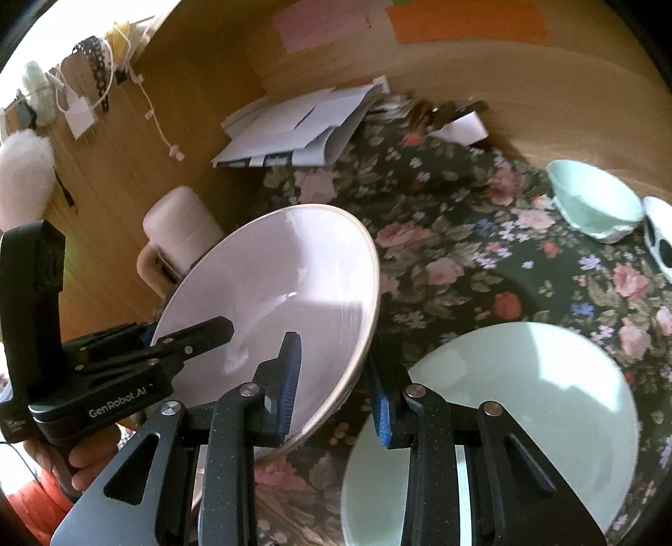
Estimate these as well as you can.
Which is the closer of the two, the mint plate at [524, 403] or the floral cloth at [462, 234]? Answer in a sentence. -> Between the mint plate at [524, 403] and the floral cloth at [462, 234], the lens is nearest to the mint plate.
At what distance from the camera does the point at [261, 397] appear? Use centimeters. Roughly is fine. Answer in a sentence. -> The camera is separated from the point at [261, 397] by 8 centimeters.
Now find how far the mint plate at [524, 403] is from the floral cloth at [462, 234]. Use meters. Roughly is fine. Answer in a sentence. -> The 3D distance between the floral cloth at [462, 234] and the mint plate at [524, 403] comes to 0.18 meters.
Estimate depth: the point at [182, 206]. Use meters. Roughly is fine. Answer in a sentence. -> The camera sees the point at [182, 206] at a depth of 0.25 meters.
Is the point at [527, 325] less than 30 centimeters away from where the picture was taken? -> Yes
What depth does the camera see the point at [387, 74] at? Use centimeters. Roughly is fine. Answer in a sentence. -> The point at [387, 74] is at a depth of 27 centimeters.
